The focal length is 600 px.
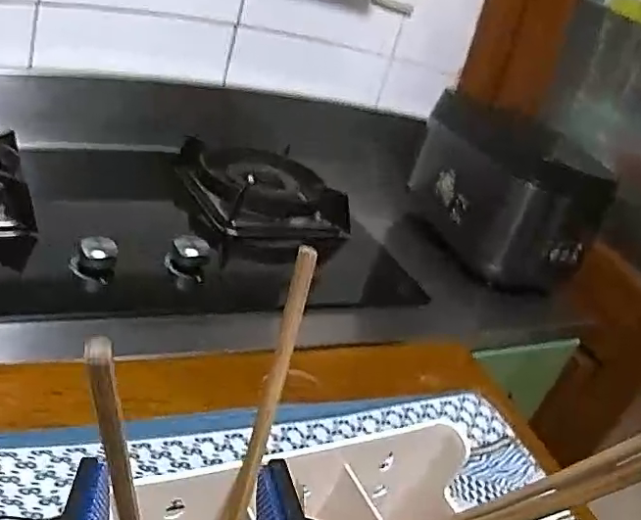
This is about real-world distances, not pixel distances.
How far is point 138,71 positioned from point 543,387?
85.7 cm

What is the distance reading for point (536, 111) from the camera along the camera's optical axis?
1144 millimetres

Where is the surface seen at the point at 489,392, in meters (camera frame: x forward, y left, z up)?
(0.640, -0.191, -0.139)

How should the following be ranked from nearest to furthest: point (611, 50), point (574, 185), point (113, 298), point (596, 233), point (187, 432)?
point (187, 432) < point (113, 298) < point (574, 185) < point (596, 233) < point (611, 50)

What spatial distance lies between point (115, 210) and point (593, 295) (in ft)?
2.630

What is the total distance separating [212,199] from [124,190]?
0.412ft

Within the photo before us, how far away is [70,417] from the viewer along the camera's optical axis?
419 millimetres

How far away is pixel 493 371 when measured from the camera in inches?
34.01

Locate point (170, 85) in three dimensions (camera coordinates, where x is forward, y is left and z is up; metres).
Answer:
(0.933, 0.233, 0.287)

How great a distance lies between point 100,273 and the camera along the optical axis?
61.5 cm

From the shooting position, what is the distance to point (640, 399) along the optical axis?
38.09 inches

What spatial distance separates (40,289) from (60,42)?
466mm

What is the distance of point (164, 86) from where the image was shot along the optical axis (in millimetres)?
928

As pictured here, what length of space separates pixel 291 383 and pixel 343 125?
0.707 m

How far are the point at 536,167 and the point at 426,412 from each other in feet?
1.423

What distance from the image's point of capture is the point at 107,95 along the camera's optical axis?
88.7 cm

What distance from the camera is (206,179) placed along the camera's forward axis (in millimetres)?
822

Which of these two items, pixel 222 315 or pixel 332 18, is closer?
pixel 222 315

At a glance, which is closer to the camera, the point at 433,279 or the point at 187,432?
the point at 187,432

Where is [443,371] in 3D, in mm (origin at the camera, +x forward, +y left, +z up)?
(640, -136, -117)

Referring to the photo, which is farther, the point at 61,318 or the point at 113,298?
the point at 113,298

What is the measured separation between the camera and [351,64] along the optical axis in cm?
110.4

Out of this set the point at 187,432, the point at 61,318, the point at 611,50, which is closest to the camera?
the point at 187,432
